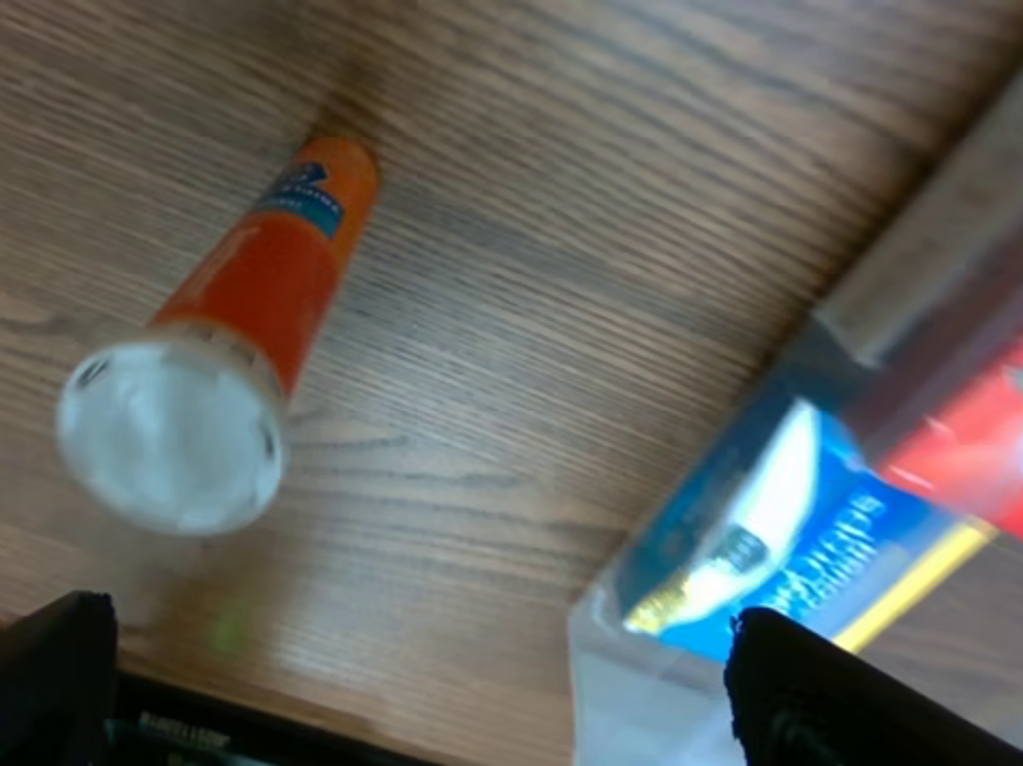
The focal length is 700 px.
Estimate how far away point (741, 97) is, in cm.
19.3
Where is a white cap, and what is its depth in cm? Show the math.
Pixel: (168, 414)
Endpoints: (58, 435), (281, 435)
Span in the image = 281 - 58 = 223 px
Actual span ≈ 3.4 cm
Depth = focal length * actual span / span in the image = 700 * 3.4 / 223 = 10.7 cm
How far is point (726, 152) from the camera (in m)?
0.201
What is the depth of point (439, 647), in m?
0.331
